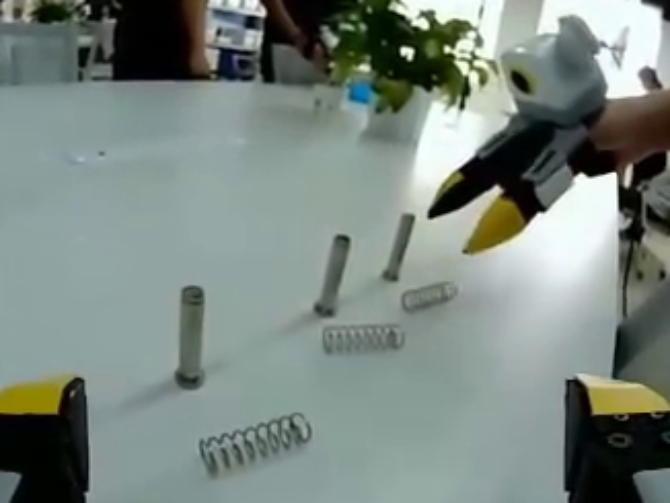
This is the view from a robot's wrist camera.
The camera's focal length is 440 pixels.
1. Give me the range from the camera to point (x=91, y=384). (Unit: inches)
~7.6 inches.
2. Give me the range from the camera to the potted plant at (x=405, y=52). (Unit: inches)
~33.3 inches.
3. Give me the range from the camera to point (x=276, y=25). (Unit: inches)
~57.5 inches.
